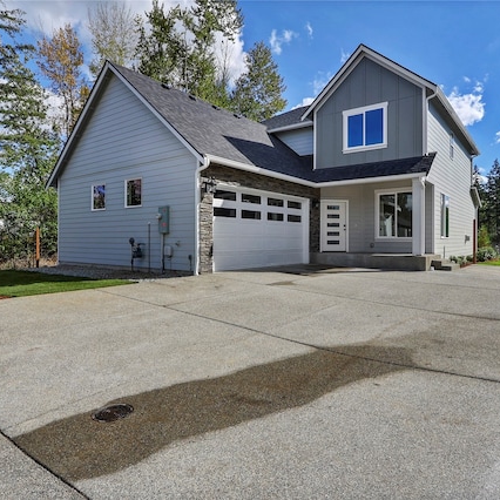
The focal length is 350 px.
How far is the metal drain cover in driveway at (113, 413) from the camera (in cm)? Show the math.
Opposite edges: (92, 417), (134, 408)
Physical span ~ 29.1 cm
Apparent span = sqrt((134 - 92)**2 + (417 - 408)**2) = 43 px
Depth = focal length * physical span / apparent span = 350 * 29.1 / 43 = 236.9 cm
